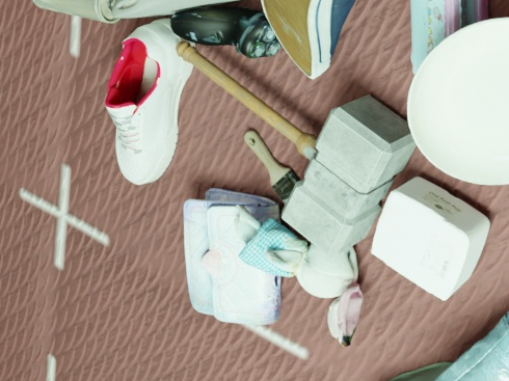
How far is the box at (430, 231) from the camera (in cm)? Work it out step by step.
Opposite edges: (382, 207), (477, 264)
Actual size parallel to the image plane ≈ 12.2 cm
Size in pixels = √((477 − 382)² + (264 − 207)²) = 111 px
Focal length ≈ 950 px
Depth = focal length × actual size / size in pixels = 950 × 12.2 / 111 = 104.4 cm
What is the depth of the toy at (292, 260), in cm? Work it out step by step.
Opposite edges: (238, 216), (359, 316)
Actual size parallel to the image plane ≈ 18.8 cm
Size in pixels = √((359 − 238)² + (316 − 216)²) = 157 px
Depth = focal length × actual size / size in pixels = 950 × 18.8 / 157 = 113.8 cm
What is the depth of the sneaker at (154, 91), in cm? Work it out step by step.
Opposite edges: (166, 18), (131, 183)
Actual size parallel to the image plane ≈ 21.8 cm
Size in pixels = √((166 − 131)² + (183 − 18)²) = 169 px
Depth = focal length × actual size / size in pixels = 950 × 21.8 / 169 = 122.5 cm
